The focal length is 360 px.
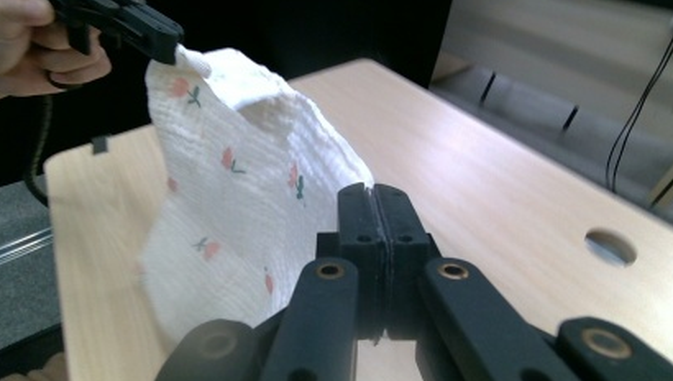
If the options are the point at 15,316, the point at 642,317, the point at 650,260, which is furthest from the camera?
the point at 15,316

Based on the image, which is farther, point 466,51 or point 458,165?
point 466,51

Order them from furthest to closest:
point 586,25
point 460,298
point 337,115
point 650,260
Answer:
point 586,25, point 337,115, point 650,260, point 460,298

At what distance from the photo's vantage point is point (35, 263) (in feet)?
3.89

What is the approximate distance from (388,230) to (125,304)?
1.177 feet

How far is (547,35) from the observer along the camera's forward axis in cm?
127.4

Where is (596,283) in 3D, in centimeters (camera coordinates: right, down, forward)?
(26.5, 9.4, 35.9)

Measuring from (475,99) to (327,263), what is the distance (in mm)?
1974

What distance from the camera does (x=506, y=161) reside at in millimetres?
502

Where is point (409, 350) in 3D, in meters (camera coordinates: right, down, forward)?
(0.064, 0.141, 0.313)

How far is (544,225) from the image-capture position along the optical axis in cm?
41.5

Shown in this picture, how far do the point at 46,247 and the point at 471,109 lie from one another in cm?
187.0

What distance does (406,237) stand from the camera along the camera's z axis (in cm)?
8.1

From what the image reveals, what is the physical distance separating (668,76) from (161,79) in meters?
1.43

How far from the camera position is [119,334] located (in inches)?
12.88

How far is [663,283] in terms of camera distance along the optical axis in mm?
359

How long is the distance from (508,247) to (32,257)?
58.25 inches

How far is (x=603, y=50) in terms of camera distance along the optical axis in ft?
3.85

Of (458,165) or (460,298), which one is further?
(458,165)

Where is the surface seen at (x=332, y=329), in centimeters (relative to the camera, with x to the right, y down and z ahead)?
(-0.1, 2.1, 5.5)

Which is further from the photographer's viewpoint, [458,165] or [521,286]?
[458,165]

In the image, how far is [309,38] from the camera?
3.695 ft

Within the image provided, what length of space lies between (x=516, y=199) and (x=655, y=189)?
4.141 feet
